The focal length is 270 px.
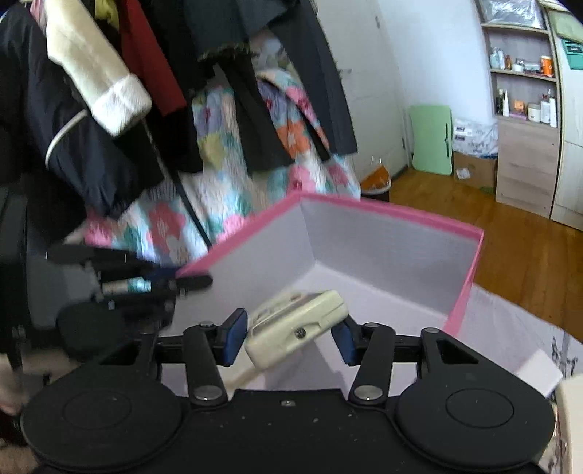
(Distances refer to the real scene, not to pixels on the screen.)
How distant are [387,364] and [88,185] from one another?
536mm

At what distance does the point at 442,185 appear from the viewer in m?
1.812

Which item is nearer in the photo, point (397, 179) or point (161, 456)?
point (161, 456)

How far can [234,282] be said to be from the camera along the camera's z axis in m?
0.271

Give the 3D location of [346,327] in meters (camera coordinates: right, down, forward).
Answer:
(0.025, 0.031, 0.111)

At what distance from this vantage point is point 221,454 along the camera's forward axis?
0.128ft

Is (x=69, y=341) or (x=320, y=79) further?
(x=320, y=79)

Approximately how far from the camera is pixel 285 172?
3.259 ft

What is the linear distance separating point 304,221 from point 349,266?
0.241 feet

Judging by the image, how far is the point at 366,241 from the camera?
10.32 inches

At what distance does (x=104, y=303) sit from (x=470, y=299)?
31.6 centimetres

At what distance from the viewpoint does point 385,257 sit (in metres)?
0.254

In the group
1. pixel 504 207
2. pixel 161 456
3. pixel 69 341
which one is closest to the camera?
pixel 161 456

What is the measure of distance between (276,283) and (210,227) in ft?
1.927

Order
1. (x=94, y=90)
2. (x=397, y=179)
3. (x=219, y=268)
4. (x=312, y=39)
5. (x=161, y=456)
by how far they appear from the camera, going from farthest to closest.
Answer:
(x=397, y=179) → (x=312, y=39) → (x=94, y=90) → (x=219, y=268) → (x=161, y=456)

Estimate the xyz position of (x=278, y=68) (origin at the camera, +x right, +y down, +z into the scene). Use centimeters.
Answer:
(-3.1, -68.0, 83.2)

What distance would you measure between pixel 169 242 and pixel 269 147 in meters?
0.447

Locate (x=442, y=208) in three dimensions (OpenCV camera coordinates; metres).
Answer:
(1.035, -0.307, 1.595)

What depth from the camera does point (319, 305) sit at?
0.117 meters

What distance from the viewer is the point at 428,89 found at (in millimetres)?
1629

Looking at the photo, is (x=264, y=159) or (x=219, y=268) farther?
(x=264, y=159)

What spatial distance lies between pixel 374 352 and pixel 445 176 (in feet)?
7.616

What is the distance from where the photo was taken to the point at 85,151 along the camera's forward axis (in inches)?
14.62
